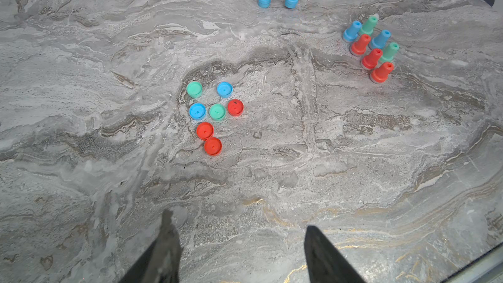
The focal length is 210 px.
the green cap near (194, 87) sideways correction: left 3 inches
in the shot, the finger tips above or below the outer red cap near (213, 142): below
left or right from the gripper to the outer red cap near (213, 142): left
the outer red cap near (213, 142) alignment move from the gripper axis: left 2 inches, down 3 inches
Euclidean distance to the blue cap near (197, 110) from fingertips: 10 inches
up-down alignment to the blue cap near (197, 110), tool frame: down 2 inches
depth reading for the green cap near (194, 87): 14 inches
